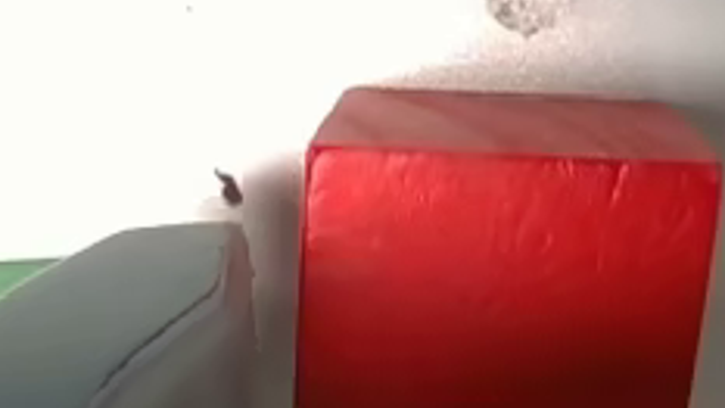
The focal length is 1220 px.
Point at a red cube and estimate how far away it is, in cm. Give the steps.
Position in the image: (499, 313)
Edges: (295, 290), (701, 327)
Size in the image = √((701 − 295)² + (327 − 290)²) = 408 px
Actual size ≈ 4.0 cm
Distance from the camera = focal length × actual size ÷ size in the image = 1220 × 4.0 ÷ 408 = 12.0 cm
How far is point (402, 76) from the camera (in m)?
0.15
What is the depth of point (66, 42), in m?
0.16
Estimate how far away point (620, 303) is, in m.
0.12
